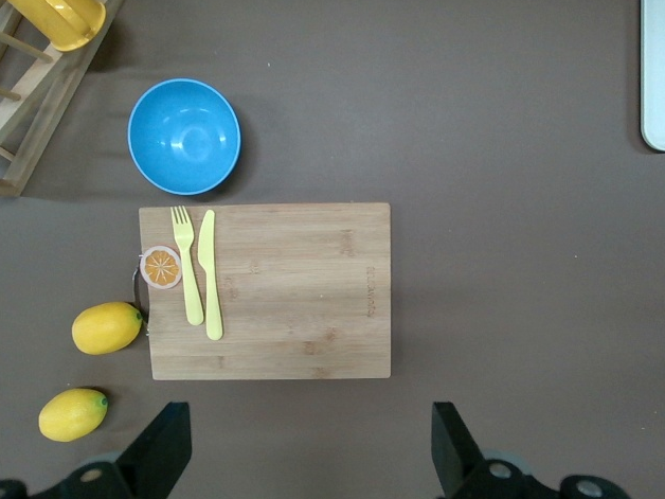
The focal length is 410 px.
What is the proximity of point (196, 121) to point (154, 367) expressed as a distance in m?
0.336

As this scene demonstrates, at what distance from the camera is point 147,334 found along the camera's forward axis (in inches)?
22.05

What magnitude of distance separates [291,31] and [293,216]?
236 mm

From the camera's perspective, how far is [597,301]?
55.2cm

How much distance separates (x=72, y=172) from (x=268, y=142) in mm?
267

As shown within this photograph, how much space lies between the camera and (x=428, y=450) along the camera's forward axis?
580 mm

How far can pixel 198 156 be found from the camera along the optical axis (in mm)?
534

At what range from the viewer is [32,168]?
0.545 metres

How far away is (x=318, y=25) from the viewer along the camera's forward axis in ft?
1.720

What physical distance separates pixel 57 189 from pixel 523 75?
0.633 m

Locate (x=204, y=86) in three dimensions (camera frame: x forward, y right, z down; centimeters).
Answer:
(48.5, -15.0, -19.2)

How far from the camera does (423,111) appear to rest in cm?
53.1

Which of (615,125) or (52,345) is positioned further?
(52,345)

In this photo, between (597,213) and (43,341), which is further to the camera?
(43,341)

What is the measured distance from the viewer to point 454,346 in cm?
56.3

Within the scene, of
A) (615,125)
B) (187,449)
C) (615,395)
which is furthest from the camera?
(615,395)

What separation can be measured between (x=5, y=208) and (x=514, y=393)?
0.746 meters

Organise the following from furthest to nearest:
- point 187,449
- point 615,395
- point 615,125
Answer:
point 615,395
point 615,125
point 187,449

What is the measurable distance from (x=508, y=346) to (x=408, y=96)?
0.364m

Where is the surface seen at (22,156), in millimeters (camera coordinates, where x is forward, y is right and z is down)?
(529, -398, -120)

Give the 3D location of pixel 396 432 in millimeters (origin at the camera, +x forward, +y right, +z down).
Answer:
(579, 91, 262)

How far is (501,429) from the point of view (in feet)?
1.885
